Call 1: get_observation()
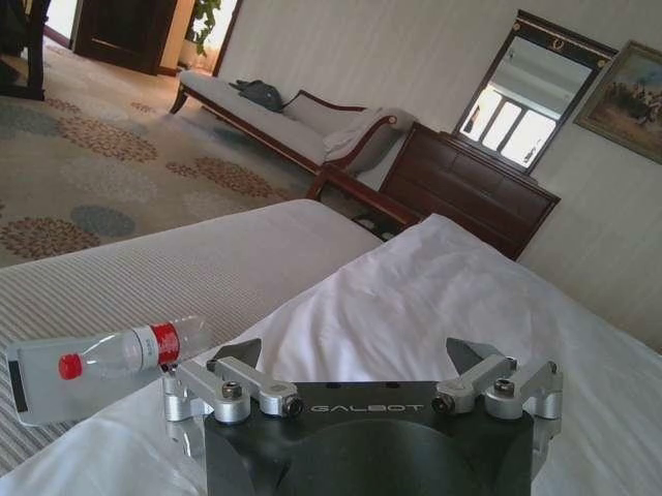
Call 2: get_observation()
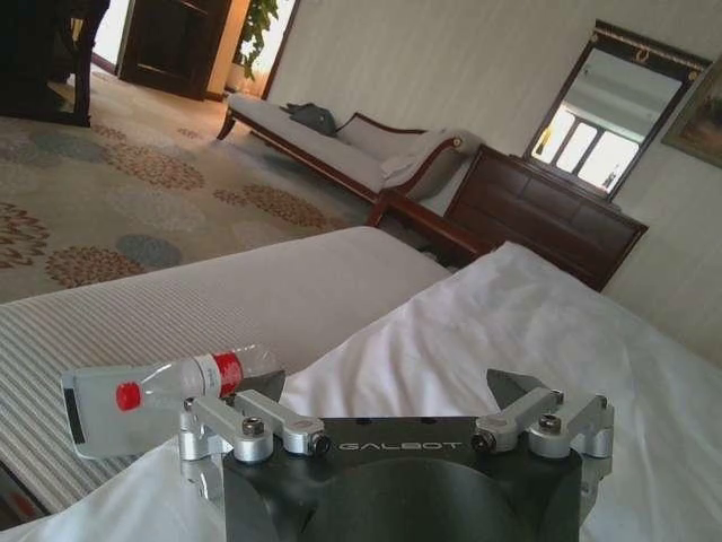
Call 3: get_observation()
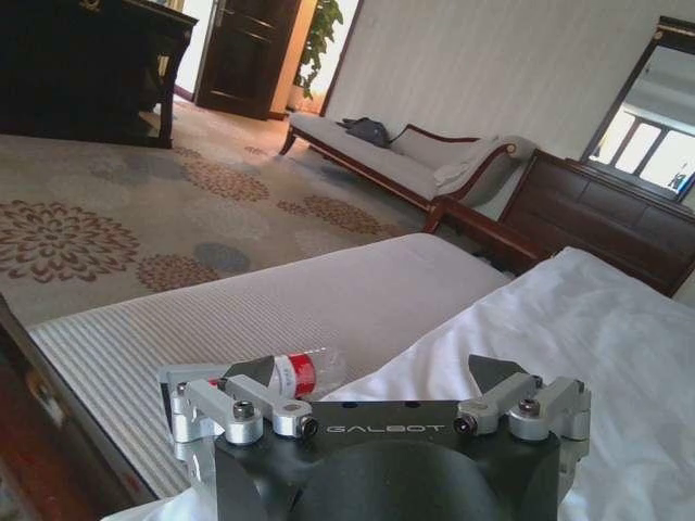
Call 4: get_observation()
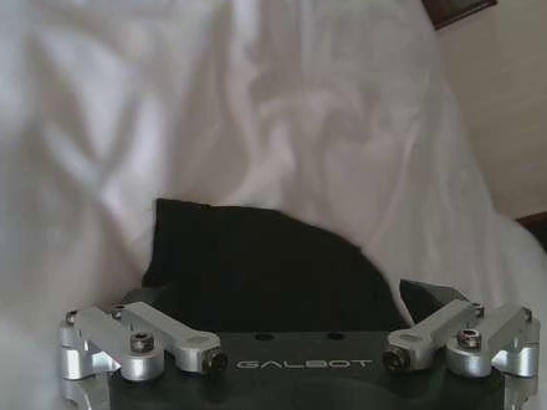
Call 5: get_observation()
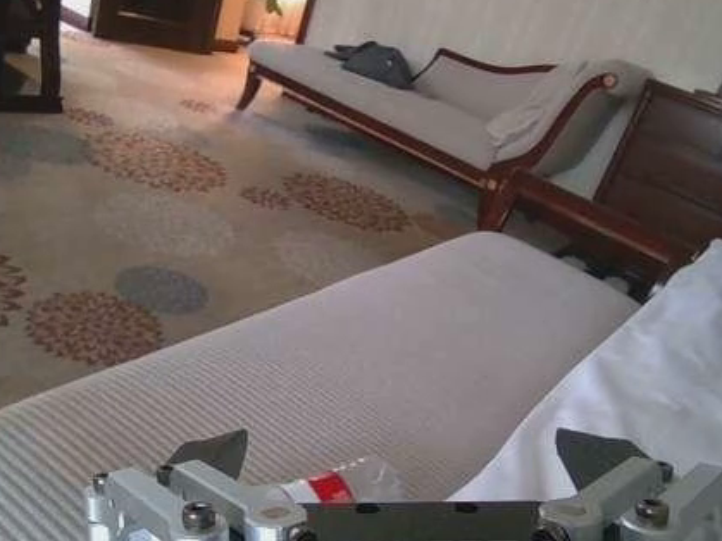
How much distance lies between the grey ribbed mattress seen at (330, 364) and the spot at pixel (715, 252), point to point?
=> About 0.99 m
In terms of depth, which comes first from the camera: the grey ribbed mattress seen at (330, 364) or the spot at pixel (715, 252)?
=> The grey ribbed mattress seen at (330, 364)
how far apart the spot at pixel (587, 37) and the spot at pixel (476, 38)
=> About 0.59 m
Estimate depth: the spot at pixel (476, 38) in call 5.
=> About 3.73 m
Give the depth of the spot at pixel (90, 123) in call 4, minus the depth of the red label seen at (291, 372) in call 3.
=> -0.41 m
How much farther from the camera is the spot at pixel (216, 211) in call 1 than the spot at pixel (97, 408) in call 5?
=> 1.58 m
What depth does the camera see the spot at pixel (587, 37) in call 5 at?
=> About 3.44 m
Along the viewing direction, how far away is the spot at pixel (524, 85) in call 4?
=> About 3.22 m
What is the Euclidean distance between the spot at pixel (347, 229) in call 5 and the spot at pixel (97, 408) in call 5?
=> About 1.98 m
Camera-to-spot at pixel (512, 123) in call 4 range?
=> About 3.35 m
